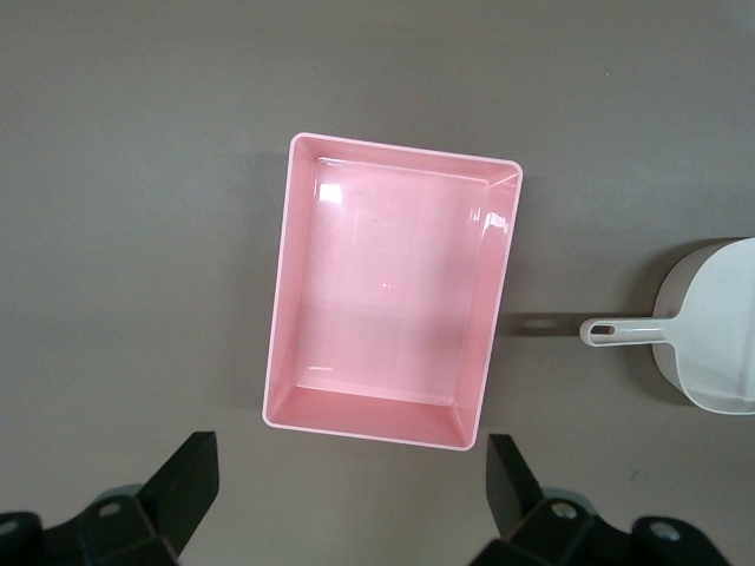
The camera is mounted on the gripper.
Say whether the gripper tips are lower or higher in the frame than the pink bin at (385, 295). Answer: In the frame, the gripper tips appear lower than the pink bin at (385, 295).
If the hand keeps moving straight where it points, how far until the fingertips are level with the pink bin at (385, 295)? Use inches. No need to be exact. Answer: The pink bin at (385, 295): 17 inches.
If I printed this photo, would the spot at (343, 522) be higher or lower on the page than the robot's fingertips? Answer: The spot at (343, 522) is lower in the photo.
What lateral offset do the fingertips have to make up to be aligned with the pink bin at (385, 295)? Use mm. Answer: From here, 15 millimetres to the right.
